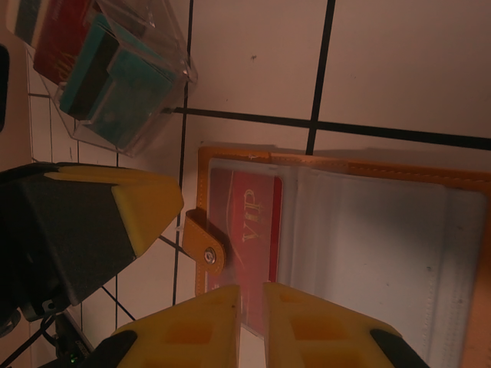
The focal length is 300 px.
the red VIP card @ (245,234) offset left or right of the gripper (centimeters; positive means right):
-0.2
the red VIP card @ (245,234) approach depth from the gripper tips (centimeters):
6.6
